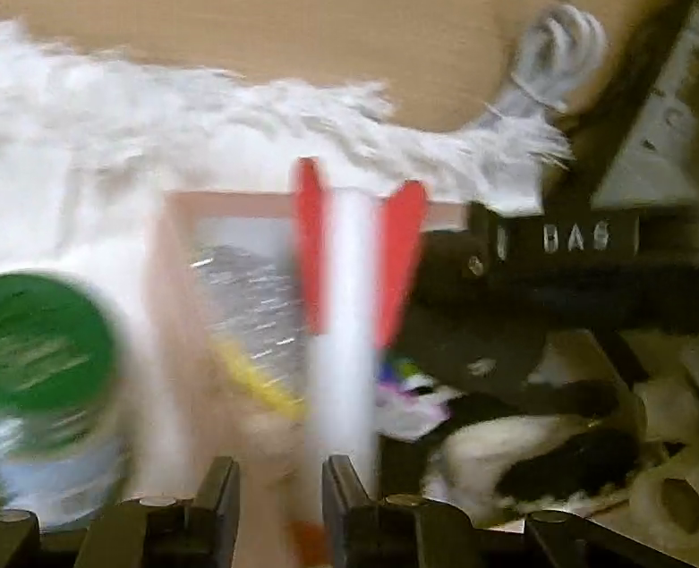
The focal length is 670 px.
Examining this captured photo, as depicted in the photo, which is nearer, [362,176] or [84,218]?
[84,218]

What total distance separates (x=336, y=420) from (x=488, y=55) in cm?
29.8

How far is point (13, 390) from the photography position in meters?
0.184

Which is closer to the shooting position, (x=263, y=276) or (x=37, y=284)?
(x=37, y=284)

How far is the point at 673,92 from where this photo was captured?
0.412 metres

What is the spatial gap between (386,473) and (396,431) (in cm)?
2.0

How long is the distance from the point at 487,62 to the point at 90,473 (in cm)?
36.9

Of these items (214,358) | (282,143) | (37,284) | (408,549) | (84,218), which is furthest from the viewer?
(282,143)

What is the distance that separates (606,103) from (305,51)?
22.5 centimetres

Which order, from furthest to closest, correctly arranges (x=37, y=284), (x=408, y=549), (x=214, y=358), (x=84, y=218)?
(x=84, y=218), (x=214, y=358), (x=37, y=284), (x=408, y=549)

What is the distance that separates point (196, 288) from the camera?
0.273 metres

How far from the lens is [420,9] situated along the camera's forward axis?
39.8 centimetres

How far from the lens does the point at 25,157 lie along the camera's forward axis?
0.300 m

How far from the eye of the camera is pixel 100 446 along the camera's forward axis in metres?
0.209

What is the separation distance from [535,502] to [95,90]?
0.928ft

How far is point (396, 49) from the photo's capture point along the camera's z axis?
412 mm

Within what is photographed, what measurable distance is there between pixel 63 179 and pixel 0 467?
0.177 metres

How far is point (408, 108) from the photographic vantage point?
0.445 meters

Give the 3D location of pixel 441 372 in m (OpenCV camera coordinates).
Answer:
(0.041, 0.039, 0.296)

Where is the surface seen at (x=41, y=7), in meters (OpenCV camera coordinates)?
(-0.160, -0.150, 0.307)

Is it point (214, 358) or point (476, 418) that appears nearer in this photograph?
point (214, 358)

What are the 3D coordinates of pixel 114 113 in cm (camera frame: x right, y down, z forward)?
(-12.0, -8.9, 32.2)

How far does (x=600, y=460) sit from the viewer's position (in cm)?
25.9
